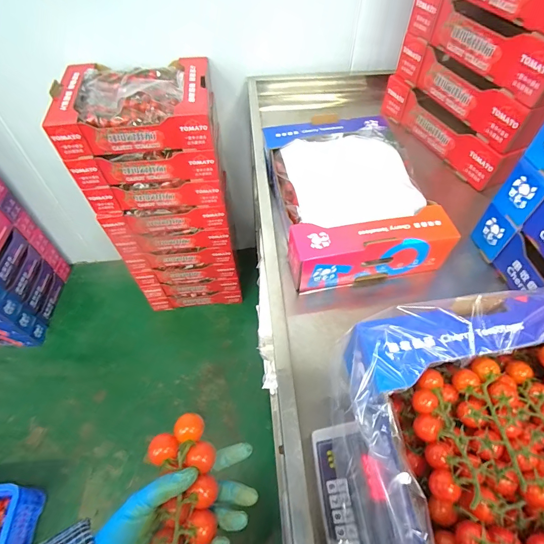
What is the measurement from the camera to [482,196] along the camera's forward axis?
0.848m

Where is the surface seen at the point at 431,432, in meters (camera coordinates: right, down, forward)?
(0.158, 0.159, 0.345)

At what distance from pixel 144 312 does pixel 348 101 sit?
1226 mm

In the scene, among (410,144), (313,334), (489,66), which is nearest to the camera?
(313,334)

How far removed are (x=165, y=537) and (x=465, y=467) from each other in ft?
0.912

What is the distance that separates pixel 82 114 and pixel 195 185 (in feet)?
1.074

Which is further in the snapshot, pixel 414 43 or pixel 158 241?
pixel 158 241

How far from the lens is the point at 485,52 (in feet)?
2.384

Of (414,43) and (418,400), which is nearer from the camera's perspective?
(418,400)

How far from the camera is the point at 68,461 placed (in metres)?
1.300

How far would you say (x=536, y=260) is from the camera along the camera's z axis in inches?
24.21

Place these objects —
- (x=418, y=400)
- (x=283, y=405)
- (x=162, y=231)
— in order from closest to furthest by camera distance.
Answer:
1. (x=418, y=400)
2. (x=283, y=405)
3. (x=162, y=231)

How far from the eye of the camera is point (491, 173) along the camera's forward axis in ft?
2.619

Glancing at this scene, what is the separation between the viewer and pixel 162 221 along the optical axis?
3.854 feet

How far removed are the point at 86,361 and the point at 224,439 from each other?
0.686m

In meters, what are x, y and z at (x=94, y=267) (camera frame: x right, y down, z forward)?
(-0.896, -0.024, 1.758)

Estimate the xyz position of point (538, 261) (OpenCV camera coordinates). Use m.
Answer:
(0.469, -0.018, 0.612)

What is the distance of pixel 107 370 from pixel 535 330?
59.99 inches

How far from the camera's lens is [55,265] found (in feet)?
5.326

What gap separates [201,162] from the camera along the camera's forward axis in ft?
3.178

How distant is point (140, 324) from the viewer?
1.588 metres

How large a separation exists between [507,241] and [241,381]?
3.819 feet

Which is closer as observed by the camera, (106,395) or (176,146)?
(176,146)
